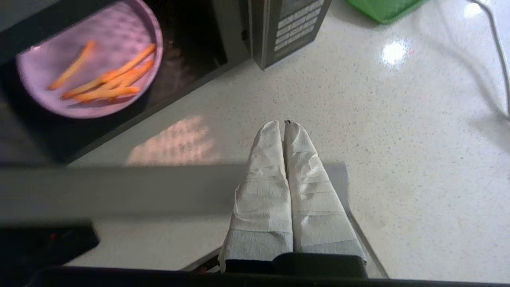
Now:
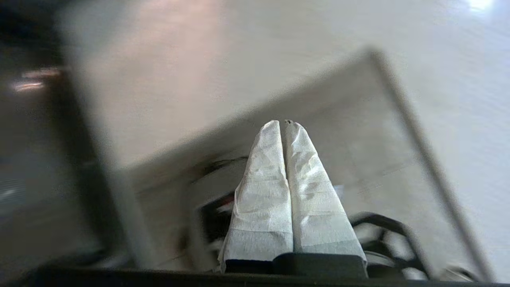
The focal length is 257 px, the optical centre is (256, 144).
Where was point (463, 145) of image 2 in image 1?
[413, 253]
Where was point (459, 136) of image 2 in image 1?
[409, 247]
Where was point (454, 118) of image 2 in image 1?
[404, 235]
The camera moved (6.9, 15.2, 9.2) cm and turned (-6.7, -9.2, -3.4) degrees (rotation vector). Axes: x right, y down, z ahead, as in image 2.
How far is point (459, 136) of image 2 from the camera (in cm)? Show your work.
In image 1: (409, 247)
Lens distortion: small
Corrected for the turn = (409, 247) rotated by (6.7, 9.2, 3.4) degrees = (456, 234)
Parallax in y = 234 - 136 = 98 px
Pixels from centre = 234 - 144 = 90 px
Depth = (focal length · move down - pixels from centre · move ahead) / parallax = (257 · 15.2 - 90 · 9.2) / 98 = (3906.4 - 828) / 98 = 3078.4 / 98 = 31.4 cm
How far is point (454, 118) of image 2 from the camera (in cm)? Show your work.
In image 1: (404, 235)
Lens distortion: small
Corrected for the turn = (404, 235) rotated by (6.7, 9.2, 3.4) degrees = (452, 221)
Parallax in y = 221 - 118 = 103 px
Pixels from centre = 221 - 144 = 77 px
Depth = (focal length · move down - pixels from centre · move ahead) / parallax = (257 · 15.2 - 77 · 9.2) / 103 = (3906.4 - 708.4) / 103 = 3198 / 103 = 31.0 cm
